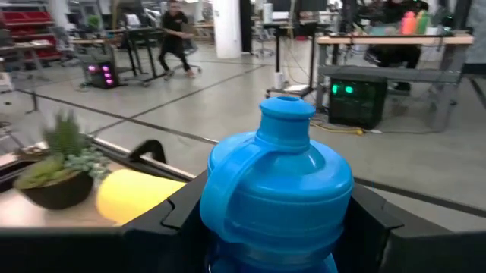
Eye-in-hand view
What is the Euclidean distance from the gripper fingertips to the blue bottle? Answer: 4.4 centimetres
